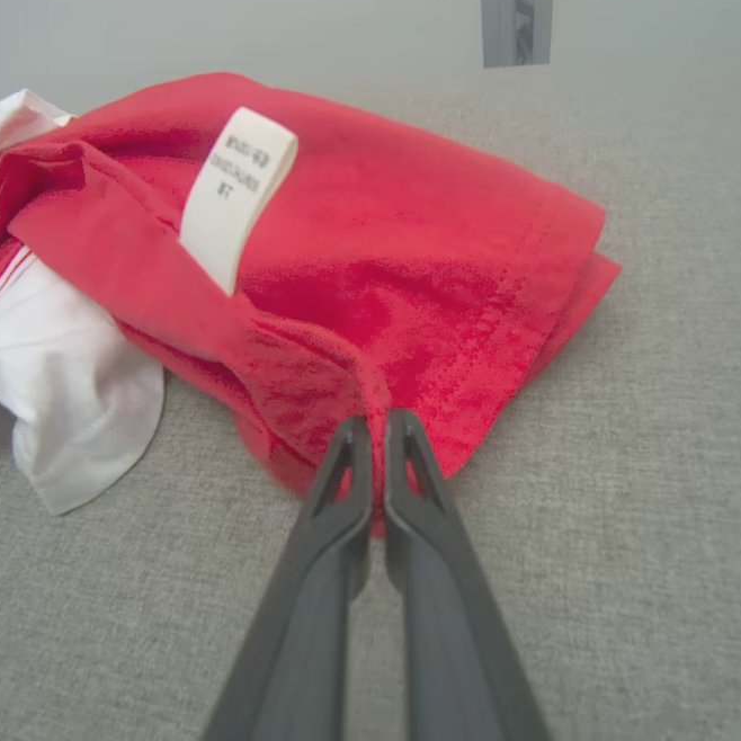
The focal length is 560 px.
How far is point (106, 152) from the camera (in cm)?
17.9
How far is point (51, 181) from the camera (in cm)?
18.9
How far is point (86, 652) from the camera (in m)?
0.127
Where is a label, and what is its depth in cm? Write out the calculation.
Position in the image: (238, 195)
Edges: (201, 265), (268, 120)
Span in pixels = sqrt((268 - 201)^2 + (265 - 120)^2) = 160 px
Real span: about 3.1 cm
Distance from the camera = focal length * real span / span in pixels = 560 * 3.1 / 160 = 10.8 cm
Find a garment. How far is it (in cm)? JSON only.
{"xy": [371, 234], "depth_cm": 14.1}
